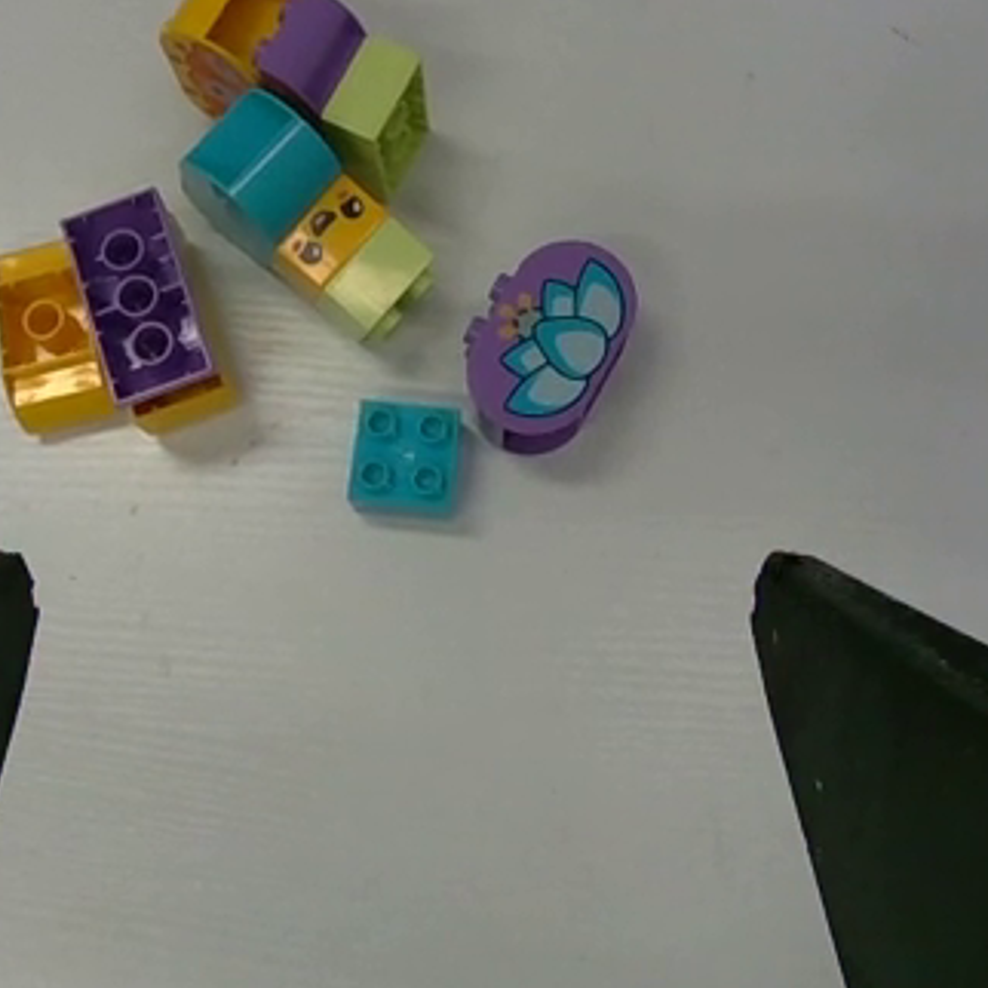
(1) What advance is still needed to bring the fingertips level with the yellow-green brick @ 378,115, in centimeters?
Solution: 22.4 cm or so.
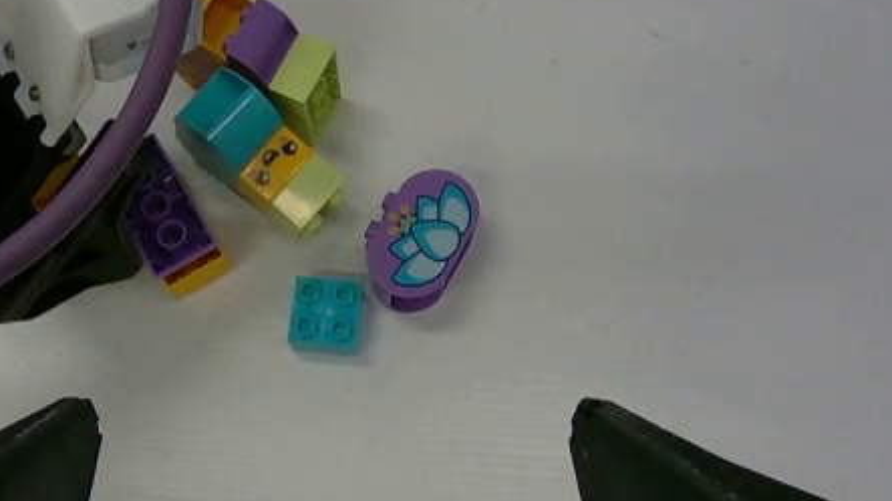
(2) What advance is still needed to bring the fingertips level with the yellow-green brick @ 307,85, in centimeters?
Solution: 22.7 cm or so.
